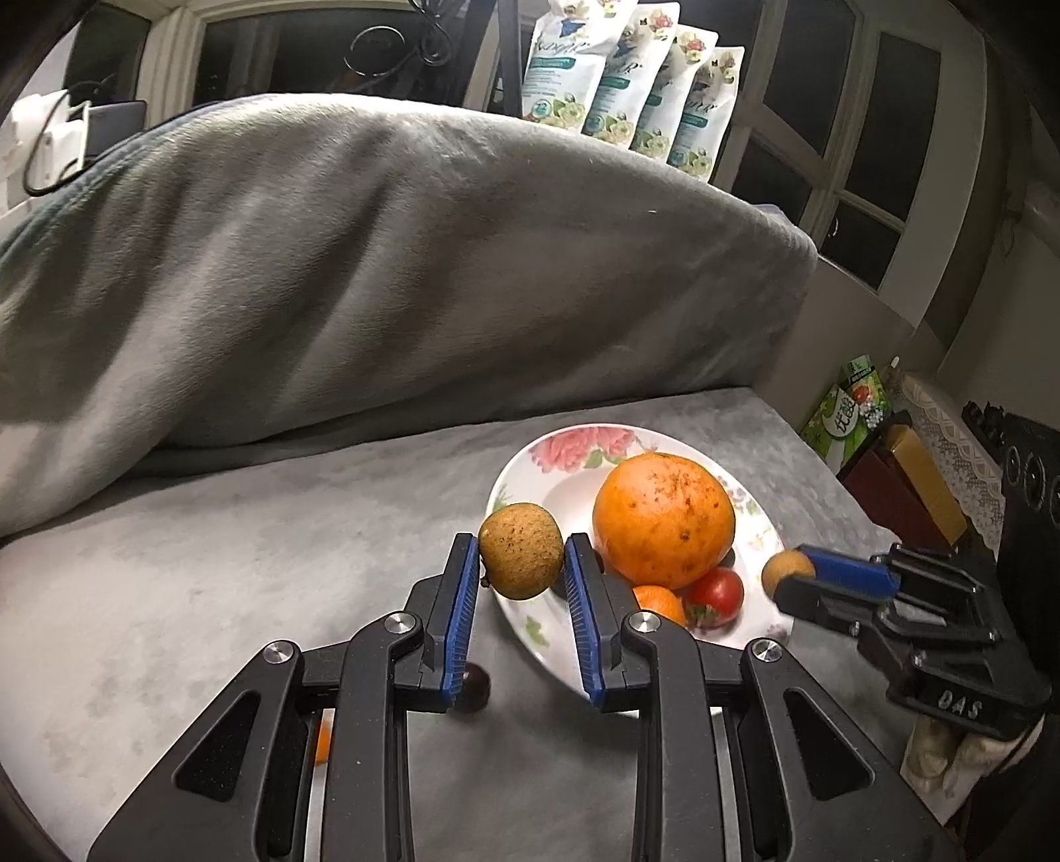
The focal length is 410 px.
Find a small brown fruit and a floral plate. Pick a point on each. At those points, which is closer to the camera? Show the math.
Small brown fruit: at (521, 549), depth ≈ 11.6 cm
Floral plate: at (524, 465), depth ≈ 21.7 cm
Compare the depths: 11.6 < 21.7
Answer: small brown fruit
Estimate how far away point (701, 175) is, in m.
0.391
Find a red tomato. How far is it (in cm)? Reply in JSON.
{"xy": [714, 592], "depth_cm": 17.6}
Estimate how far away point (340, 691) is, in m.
0.056
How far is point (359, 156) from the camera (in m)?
0.135
